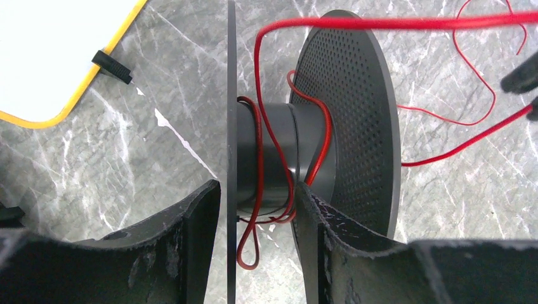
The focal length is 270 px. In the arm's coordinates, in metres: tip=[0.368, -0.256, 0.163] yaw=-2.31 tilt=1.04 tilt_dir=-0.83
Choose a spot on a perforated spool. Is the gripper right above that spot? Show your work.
Perforated spool: at (342, 76)
Spot straight below the gripper: (256, 186)
Offset right in the picture ≈ 0.050 m
Offset up in the picture ≈ 0.064 m
Picture right, in the arm's axes = (cos(yaw), sin(yaw)) = (cos(-2.31), sin(-2.31)) = (-0.674, -0.739)
Picture up, in the arm's axes = (-sin(yaw), cos(yaw)) = (0.739, -0.674)
Move = offset right × picture right + offset up × picture up = 0.050 × (-0.674, -0.739) + 0.064 × (0.739, -0.674) = (0.014, -0.080) m
Goal = tip + move = (0.368, -0.256) + (0.014, -0.080) = (0.382, -0.336) m
Length of the move = √(0.014² + (-0.080)²) = 0.081 m
Lined up (within 0.02 m)? 0.081 ≥ 0.02, so no
